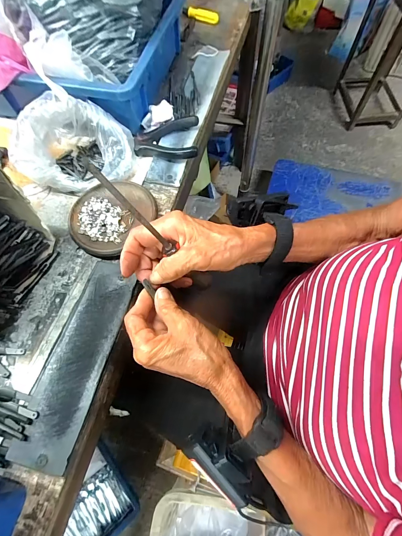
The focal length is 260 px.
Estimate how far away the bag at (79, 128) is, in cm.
35.1
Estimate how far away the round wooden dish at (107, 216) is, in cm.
34.5
